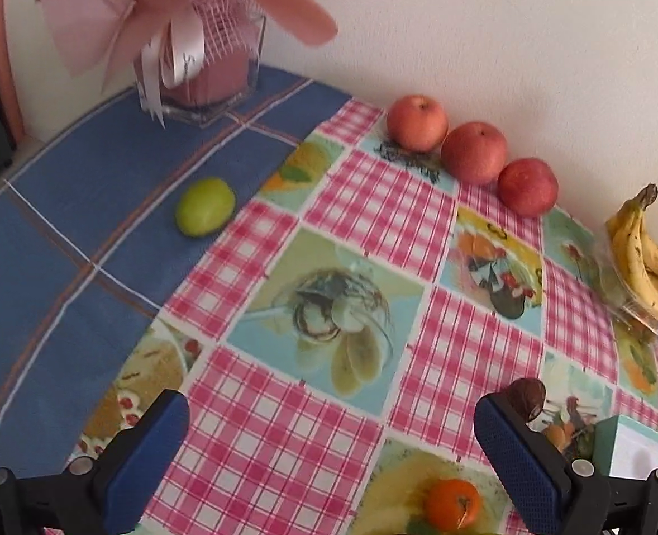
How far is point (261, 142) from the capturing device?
338 mm

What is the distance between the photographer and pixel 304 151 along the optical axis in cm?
33.4

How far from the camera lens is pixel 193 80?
11.84 inches

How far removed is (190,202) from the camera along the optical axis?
237 mm

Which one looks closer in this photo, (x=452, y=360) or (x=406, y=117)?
(x=452, y=360)

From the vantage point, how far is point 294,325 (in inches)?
9.15

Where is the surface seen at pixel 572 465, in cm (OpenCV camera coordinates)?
(6.1, 4.7, 5.8)

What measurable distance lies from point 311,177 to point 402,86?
216mm

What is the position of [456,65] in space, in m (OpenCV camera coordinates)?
(0.158, -0.257, 0.358)

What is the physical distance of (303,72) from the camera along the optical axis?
0.444m

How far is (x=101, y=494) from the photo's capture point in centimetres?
5.0

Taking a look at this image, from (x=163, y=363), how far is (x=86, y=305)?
7.9 centimetres

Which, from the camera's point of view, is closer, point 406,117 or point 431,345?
point 431,345

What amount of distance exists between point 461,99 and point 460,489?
0.426 meters

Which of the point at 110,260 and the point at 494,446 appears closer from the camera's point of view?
the point at 494,446

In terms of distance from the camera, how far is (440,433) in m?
0.208

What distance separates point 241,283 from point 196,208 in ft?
0.215
